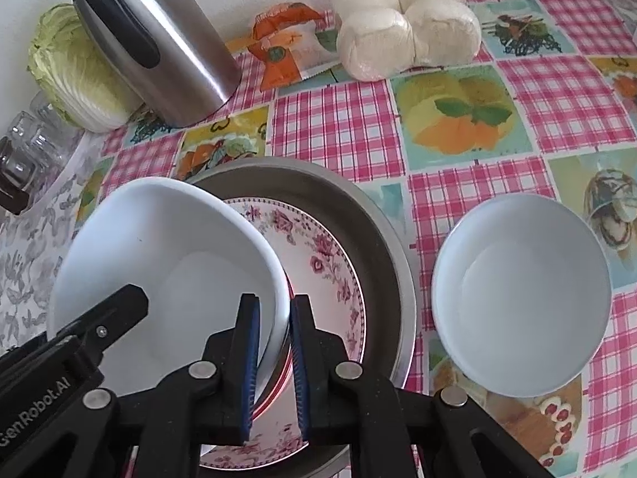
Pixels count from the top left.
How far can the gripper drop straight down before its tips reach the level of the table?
roughly 118mm
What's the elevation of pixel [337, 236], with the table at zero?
roughly 53mm
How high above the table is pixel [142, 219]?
roughly 139mm
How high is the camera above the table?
roughly 238mm
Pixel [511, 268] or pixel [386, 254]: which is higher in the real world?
pixel [386, 254]
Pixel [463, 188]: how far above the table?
roughly 0mm
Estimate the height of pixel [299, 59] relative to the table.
roughly 31mm
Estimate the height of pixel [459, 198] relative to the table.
roughly 0mm
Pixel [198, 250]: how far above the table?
roughly 116mm
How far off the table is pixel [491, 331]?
roughly 21mm
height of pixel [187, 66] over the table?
roughly 67mm
